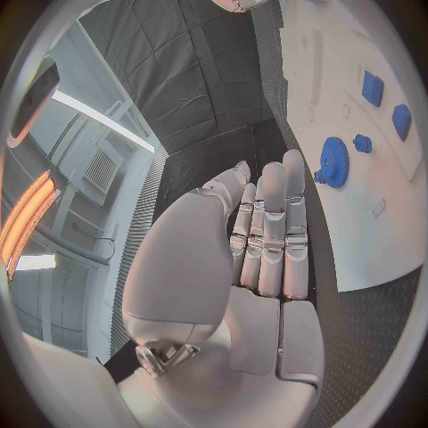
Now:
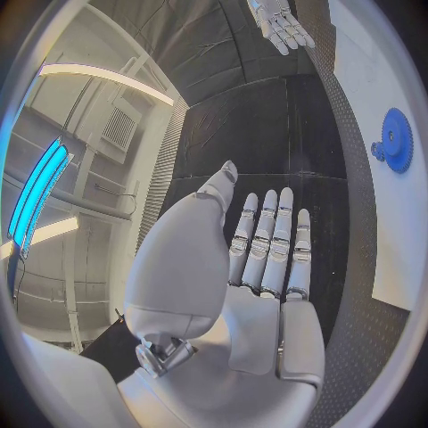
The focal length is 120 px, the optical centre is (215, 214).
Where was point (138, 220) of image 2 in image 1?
[117, 266]
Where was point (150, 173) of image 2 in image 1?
[129, 217]
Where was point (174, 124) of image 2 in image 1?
[154, 170]
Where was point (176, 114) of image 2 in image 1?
[156, 161]
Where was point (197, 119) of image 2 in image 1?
[176, 167]
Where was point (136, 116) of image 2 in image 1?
[118, 159]
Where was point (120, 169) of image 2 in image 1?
[99, 212]
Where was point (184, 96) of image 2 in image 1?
[164, 145]
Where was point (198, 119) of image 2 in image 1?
[176, 166]
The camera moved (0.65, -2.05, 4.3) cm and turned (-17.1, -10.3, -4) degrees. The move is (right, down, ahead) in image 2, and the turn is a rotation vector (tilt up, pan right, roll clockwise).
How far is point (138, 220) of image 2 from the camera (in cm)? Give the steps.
In image 1: (117, 266)
Lens distortion: too large to triangulate
Depth by eye ≈ 122.5 cm
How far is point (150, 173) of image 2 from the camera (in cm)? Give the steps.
In image 1: (129, 217)
Lens distortion: too large to triangulate
Depth by eye ≈ 126.3 cm
